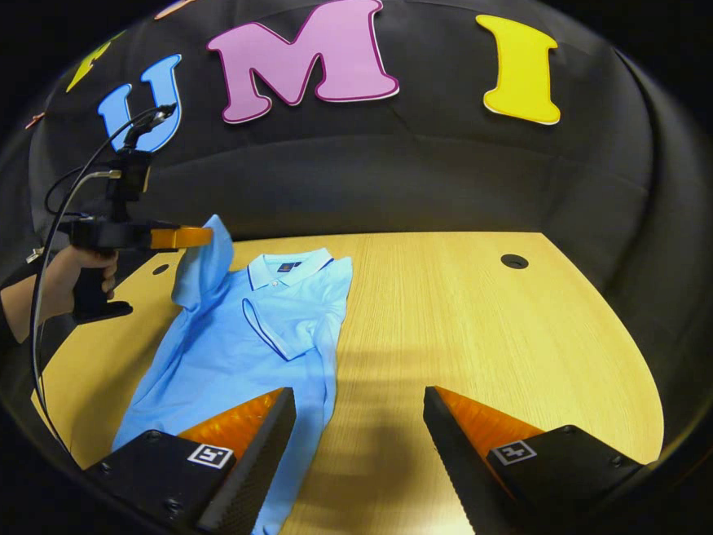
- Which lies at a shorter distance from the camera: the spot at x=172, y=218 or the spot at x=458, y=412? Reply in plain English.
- Between the spot at x=172, y=218 and the spot at x=458, y=412, the one more in the foreground is the spot at x=458, y=412.
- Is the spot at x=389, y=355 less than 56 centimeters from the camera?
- yes
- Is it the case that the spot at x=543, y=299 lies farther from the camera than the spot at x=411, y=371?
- yes
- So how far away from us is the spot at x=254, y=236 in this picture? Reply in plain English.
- From where the picture was taken, the spot at x=254, y=236 is about 62.0 centimeters away.
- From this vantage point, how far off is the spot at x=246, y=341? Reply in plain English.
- The spot at x=246, y=341 lies at roughly 31.6 centimeters from the camera.
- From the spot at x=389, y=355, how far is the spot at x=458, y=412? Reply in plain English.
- A straight line from the spot at x=389, y=355 to the spot at x=458, y=412 would be 17.8 centimeters long.
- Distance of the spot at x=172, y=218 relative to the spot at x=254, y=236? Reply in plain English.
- A straight line from the spot at x=254, y=236 to the spot at x=172, y=218 would be 26.1 centimeters long.
